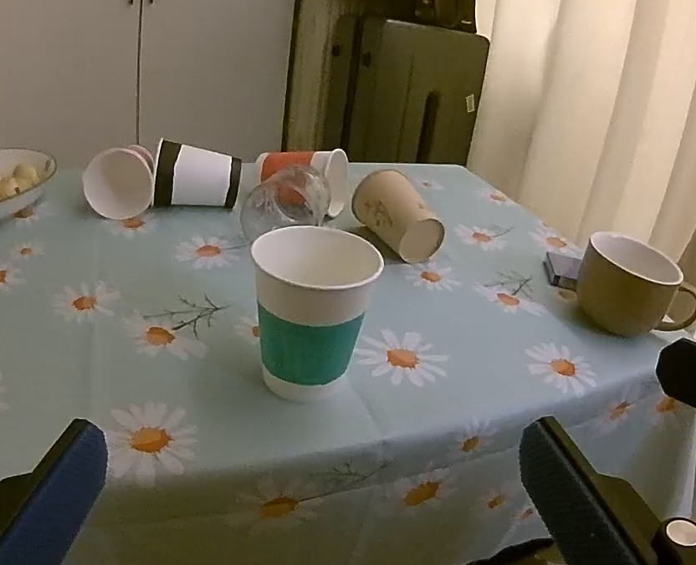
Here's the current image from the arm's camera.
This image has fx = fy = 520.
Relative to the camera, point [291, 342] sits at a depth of 29.1 cm.
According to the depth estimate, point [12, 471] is 22.5 cm from the camera.
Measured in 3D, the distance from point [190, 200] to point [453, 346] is 31.4 cm.
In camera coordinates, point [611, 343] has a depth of 42.4 cm.
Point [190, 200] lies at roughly 52.6 cm from the camera.
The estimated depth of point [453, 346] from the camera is 39.3 cm.
